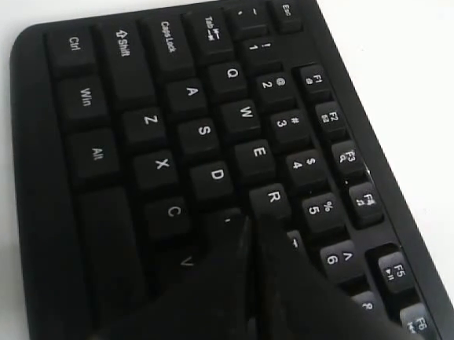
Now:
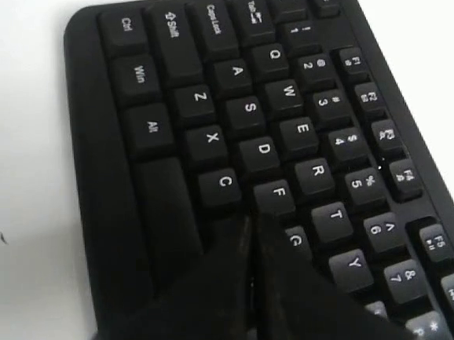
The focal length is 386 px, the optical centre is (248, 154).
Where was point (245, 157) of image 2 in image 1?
[196, 184]
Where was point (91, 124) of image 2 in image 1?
[33, 151]
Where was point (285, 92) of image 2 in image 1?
[242, 113]
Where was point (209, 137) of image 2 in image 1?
[158, 164]
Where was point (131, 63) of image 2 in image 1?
[77, 85]
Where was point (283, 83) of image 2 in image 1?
[240, 104]
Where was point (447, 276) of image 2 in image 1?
[406, 307]
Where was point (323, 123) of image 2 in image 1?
[280, 146]
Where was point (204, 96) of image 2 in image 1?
[155, 120]
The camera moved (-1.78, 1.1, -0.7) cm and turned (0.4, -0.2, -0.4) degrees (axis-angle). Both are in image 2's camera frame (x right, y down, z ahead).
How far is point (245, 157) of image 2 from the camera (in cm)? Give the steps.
Same point in image 1: (196, 184)
Lens distortion: small
Corrected for the turn = (196, 184) rotated by (-0.4, 0.2, 0.4) degrees = (197, 186)
Parallax in x = 197 - 245 = -48 px
Pixels from centre = 197 - 248 = -51 px
Depth = (focal length * move right - pixels from centre * move ahead) / parallax = (386 * (-1.78) - (-51) * (-0.7)) / (-48) = (-687.08 - 35.7) / (-48) = -722.78 / (-48) = 15.1 cm
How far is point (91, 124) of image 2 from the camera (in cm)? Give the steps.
Same point in image 1: (33, 151)
Lens distortion: small
Corrected for the turn = (33, 151) rotated by (-0.4, 0.2, 0.4) degrees = (35, 152)
Parallax in x = 35 - 91 = -56 px
Pixels from centre = 35 - 248 = -213 px
Depth = (focal length * move right - pixels from centre * move ahead) / parallax = (386 * (-1.78) - (-213) * (-0.7)) / (-56) = (-687.08 - 149.1) / (-56) = -836.18 / (-56) = 14.9 cm
